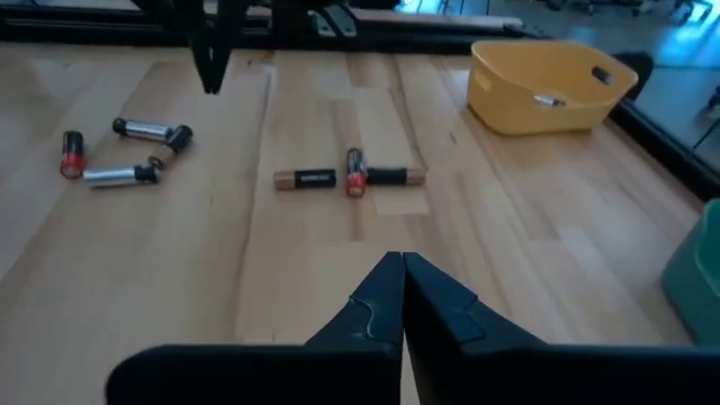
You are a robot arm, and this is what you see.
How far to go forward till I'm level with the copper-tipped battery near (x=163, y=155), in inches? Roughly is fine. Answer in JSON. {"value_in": 8}
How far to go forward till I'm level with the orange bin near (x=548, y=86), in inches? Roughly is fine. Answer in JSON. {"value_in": 14}
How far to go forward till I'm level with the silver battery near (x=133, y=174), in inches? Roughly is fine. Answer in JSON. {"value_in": 7}
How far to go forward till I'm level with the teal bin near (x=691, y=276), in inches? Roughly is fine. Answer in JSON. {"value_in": 4}
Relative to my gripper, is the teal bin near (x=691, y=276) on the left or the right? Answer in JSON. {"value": "right"}
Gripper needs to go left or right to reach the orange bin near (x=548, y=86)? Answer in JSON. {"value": "right"}
